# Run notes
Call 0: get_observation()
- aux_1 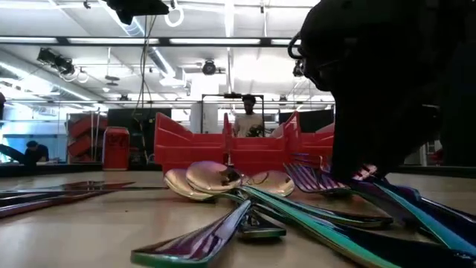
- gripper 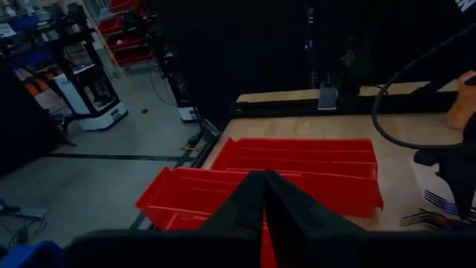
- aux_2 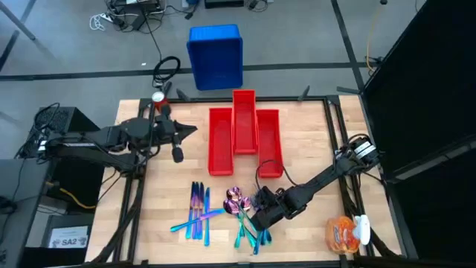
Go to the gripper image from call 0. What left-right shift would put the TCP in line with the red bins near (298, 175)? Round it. right 8 cm
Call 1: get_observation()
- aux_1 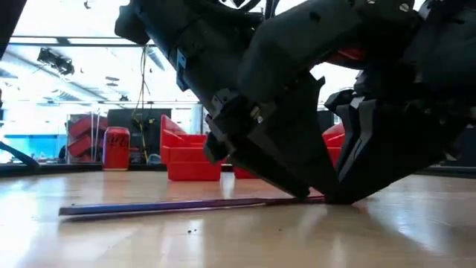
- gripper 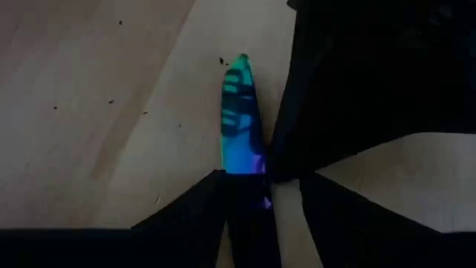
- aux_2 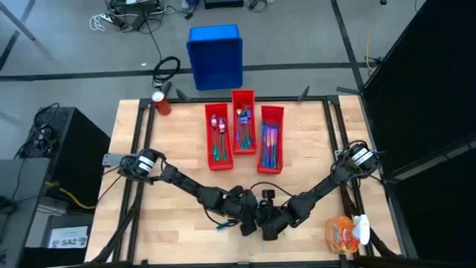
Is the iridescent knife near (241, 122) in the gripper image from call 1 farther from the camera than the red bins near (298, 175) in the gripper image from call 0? no
